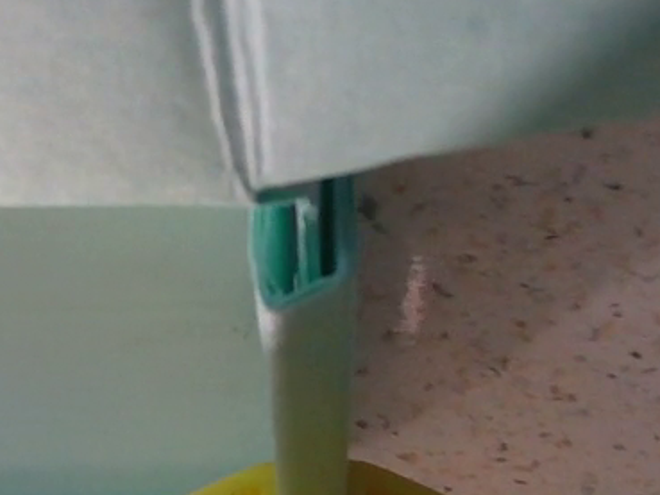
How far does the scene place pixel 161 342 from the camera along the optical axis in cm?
11.7

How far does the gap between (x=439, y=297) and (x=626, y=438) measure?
55 mm

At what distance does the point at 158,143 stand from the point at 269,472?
4.5cm

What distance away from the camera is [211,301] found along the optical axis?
0.11m

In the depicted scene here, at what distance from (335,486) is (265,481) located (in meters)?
0.02

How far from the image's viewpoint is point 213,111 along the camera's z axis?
9.0 centimetres

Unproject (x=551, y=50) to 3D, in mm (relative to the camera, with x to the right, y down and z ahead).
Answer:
(29, -26, 92)

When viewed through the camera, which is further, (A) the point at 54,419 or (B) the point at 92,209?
(A) the point at 54,419

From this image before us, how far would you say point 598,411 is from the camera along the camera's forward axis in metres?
0.14

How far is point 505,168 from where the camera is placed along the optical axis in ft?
0.36

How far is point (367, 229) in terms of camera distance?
0.11 meters

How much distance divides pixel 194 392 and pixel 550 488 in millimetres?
79

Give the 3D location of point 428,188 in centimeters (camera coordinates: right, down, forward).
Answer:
(1.5, -0.9, 11.1)

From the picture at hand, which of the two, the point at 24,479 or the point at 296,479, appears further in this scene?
the point at 24,479

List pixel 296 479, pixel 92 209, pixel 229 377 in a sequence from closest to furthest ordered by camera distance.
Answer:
pixel 296 479, pixel 92 209, pixel 229 377

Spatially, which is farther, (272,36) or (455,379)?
(455,379)

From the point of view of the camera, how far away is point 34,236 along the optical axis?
0.10m

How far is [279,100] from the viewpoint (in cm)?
8.9

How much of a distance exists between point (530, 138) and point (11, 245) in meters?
0.08

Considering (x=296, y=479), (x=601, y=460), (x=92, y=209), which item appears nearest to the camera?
(x=296, y=479)

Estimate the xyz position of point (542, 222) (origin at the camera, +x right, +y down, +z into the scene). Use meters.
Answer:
(0.034, -0.004, 0.115)

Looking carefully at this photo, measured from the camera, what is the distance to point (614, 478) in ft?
0.49

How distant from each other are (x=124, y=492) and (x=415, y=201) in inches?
3.25
